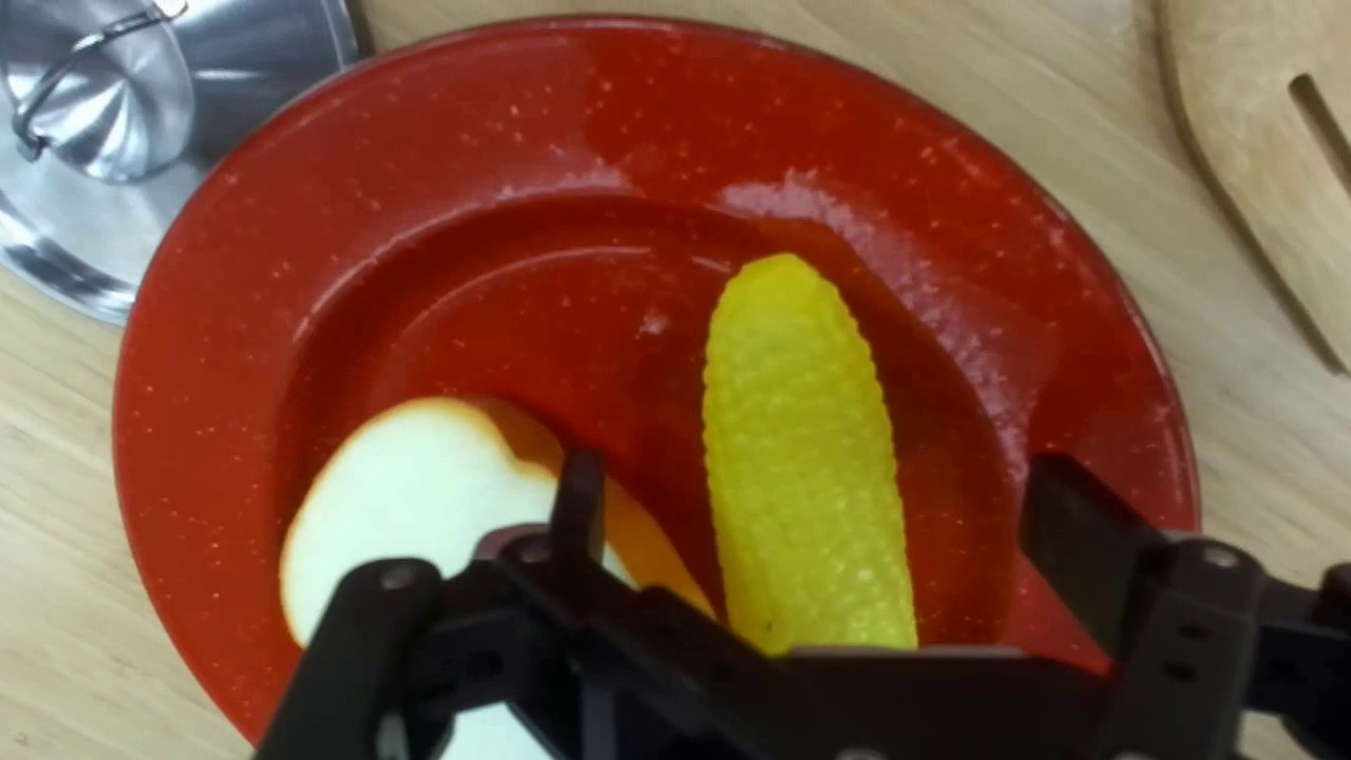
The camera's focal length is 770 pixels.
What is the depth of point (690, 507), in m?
0.201
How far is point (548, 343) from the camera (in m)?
0.188
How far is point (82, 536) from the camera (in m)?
0.242
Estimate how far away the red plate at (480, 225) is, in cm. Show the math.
Real span ≈ 23.5 cm
Edge pixels: (116, 404), (1137, 312)
Span in the image = √((1137 - 116)² + (404 - 312)²) = 1025 px
Depth = focal length × real span / span in the image = 770 × 23.5 / 1025 = 17.7 cm
